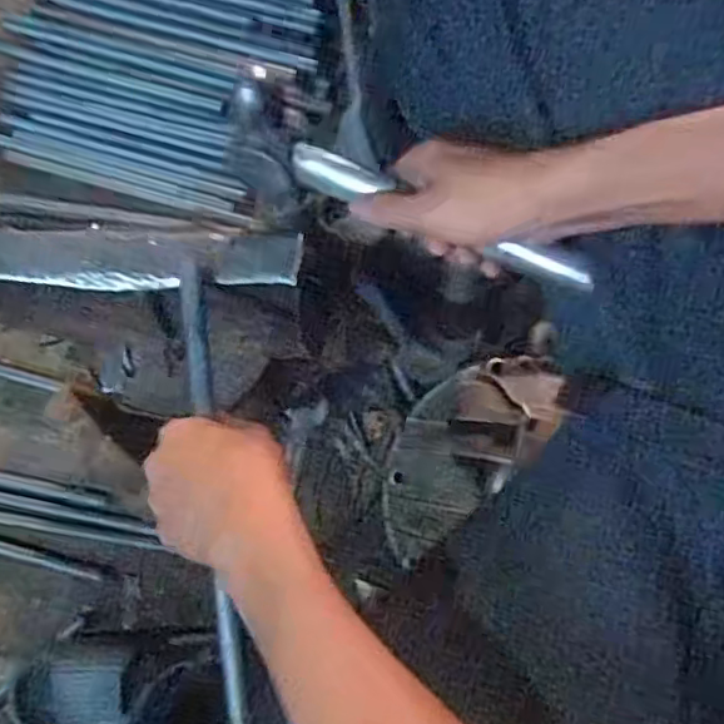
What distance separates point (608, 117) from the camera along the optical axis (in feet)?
3.51

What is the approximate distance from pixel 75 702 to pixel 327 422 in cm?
40.5

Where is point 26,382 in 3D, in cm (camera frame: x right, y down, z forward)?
(-39.5, 2.5, 82.8)

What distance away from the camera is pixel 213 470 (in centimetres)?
42.4

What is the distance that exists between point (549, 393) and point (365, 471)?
0.771 feet

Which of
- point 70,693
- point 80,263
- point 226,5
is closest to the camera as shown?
point 80,263

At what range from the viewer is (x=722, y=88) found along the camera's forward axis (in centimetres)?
108.3

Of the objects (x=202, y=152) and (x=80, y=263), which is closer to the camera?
(x=80, y=263)

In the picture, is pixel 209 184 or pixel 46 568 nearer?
pixel 46 568

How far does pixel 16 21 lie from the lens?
0.91m

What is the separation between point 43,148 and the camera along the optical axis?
89.6 cm

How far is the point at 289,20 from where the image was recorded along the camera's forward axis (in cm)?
90.5

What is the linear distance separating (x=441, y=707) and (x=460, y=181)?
10.78 inches

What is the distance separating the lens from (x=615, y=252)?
440 millimetres

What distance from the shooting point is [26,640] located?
2.475 ft

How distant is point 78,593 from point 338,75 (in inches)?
27.27

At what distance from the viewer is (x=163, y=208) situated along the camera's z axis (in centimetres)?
89.1

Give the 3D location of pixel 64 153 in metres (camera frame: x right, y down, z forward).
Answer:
(-0.375, -0.261, 0.897)

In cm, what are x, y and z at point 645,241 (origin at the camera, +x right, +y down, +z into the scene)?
(15.8, -6.7, 43.5)

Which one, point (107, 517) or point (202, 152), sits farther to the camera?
point (202, 152)

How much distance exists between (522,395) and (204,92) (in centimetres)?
52.8

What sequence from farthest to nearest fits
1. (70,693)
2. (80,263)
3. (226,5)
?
(226,5) > (70,693) > (80,263)

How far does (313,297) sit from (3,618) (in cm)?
50.0
